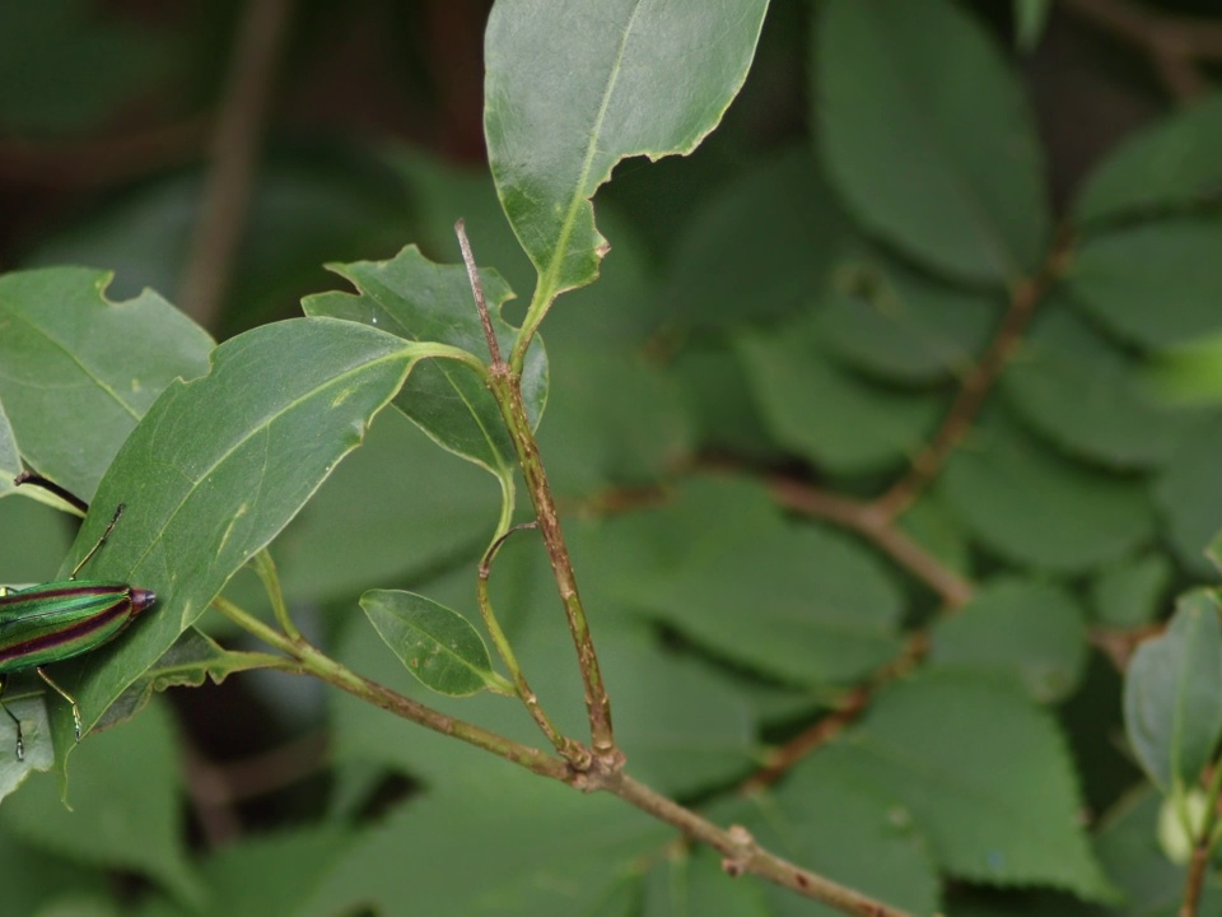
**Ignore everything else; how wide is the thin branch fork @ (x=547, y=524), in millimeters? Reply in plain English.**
3 millimetres, roughly.

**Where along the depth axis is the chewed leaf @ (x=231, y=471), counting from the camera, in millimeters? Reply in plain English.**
It's 281 millimetres away.

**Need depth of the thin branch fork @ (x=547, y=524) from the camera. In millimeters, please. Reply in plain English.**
287 millimetres or so.

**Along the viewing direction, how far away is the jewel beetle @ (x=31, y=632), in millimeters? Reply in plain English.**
301 millimetres or so.

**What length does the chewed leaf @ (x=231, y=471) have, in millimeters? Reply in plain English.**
About 73 millimetres, I think.

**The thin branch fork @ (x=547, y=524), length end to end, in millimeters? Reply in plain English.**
around 85 millimetres

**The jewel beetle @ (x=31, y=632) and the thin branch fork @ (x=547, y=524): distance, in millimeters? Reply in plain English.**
Roughly 83 millimetres in a straight line.

